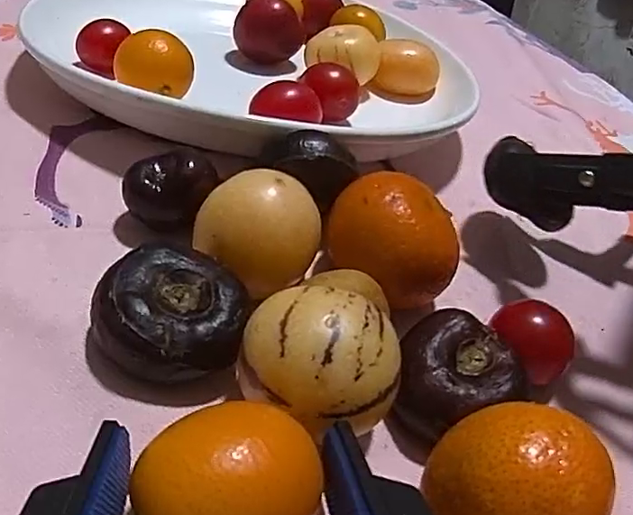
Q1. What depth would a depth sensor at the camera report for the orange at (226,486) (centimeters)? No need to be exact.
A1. About 9 cm.

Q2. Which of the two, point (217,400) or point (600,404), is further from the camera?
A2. The more distant is point (600,404).

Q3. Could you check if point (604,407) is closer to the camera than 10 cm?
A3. no

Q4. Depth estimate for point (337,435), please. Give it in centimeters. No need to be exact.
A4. About 11 cm from the camera.

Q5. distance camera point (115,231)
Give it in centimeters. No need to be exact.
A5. Approximately 18 cm.

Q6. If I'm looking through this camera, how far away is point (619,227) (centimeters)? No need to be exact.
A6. Somewhere near 28 cm.

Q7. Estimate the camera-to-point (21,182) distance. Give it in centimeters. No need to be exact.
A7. I'd say 19 cm.

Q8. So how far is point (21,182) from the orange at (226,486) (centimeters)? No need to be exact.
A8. My estimate is 16 cm.

